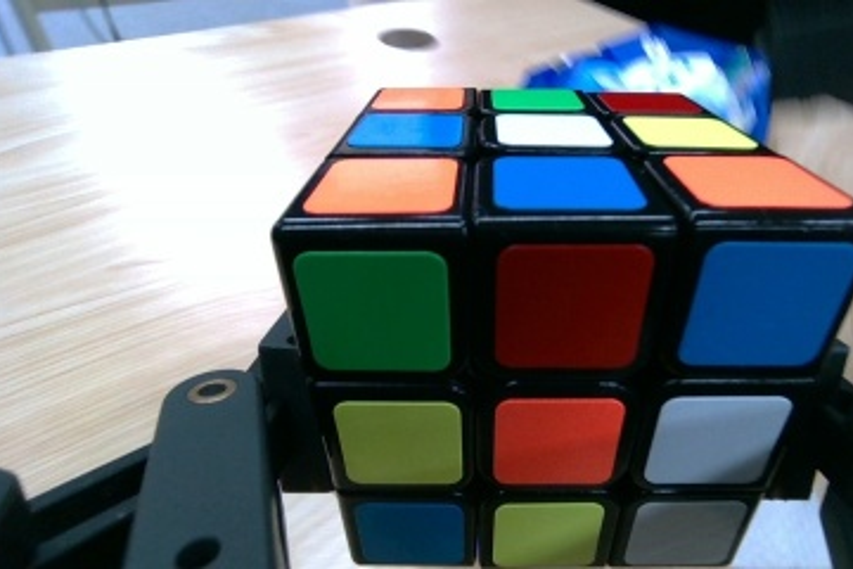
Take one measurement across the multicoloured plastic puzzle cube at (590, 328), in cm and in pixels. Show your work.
Real size ≈ 6.4 cm
Endpoints: (295, 323), (835, 333)
Apparent size = sqrt((835 - 295)^2 + (333 - 323)^2) = 540 px
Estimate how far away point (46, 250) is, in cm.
22.1
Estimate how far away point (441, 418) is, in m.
0.07
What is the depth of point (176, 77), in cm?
34.5
